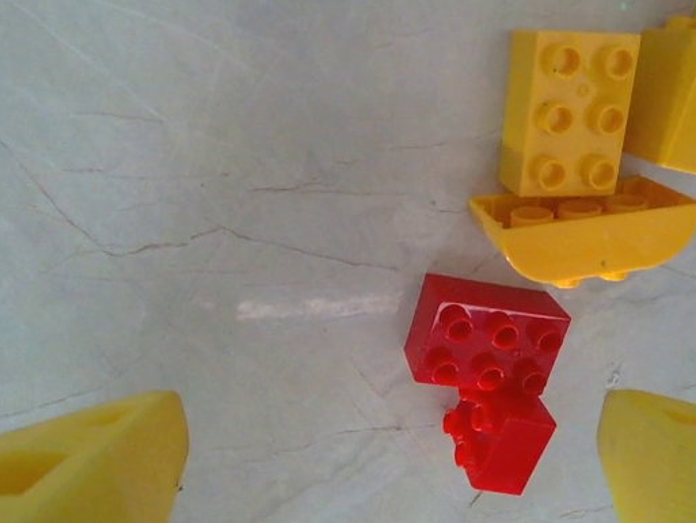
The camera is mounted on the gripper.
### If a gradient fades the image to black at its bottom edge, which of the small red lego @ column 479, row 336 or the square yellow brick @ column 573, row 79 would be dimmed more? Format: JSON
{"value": "the small red lego"}

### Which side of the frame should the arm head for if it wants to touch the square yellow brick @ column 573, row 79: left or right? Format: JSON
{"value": "right"}

